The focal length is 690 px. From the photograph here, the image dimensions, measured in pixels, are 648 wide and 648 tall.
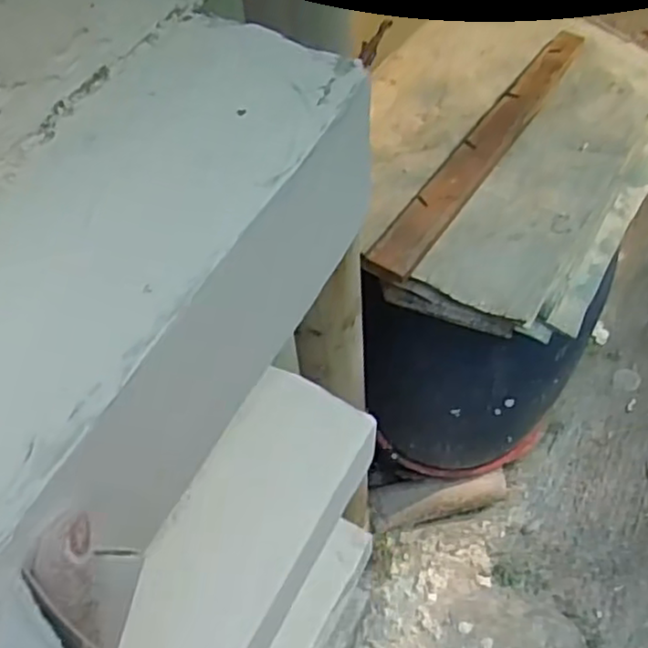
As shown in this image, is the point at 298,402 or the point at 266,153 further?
the point at 298,402

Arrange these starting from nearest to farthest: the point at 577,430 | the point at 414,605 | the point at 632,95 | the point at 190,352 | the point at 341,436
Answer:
the point at 190,352 → the point at 341,436 → the point at 632,95 → the point at 414,605 → the point at 577,430

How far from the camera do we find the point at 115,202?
0.21 metres

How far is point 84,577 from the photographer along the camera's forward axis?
171 millimetres

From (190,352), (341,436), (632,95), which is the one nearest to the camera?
(190,352)

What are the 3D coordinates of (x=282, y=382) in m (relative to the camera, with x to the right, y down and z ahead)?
(-0.029, 0.041, 0.484)

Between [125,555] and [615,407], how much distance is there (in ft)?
5.32

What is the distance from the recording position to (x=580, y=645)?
54.33 inches

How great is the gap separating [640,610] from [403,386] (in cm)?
69.2

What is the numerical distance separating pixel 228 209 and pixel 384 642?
4.404 feet

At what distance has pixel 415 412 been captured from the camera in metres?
1.26

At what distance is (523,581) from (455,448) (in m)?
0.39

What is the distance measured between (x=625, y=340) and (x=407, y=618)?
87.8 centimetres

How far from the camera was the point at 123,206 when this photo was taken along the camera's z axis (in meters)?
0.21

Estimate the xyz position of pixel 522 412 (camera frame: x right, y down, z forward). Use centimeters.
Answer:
(34.6, 15.5, 120.9)

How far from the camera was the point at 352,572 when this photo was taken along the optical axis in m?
0.70

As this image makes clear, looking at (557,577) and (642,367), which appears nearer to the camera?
(557,577)

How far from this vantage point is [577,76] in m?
1.02

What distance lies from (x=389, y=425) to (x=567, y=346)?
1.291 feet

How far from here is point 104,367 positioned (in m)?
0.18

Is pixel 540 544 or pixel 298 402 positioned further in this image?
pixel 540 544

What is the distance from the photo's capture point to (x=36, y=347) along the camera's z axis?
0.19m

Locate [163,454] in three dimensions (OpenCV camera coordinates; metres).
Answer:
(-0.051, 0.042, 0.221)
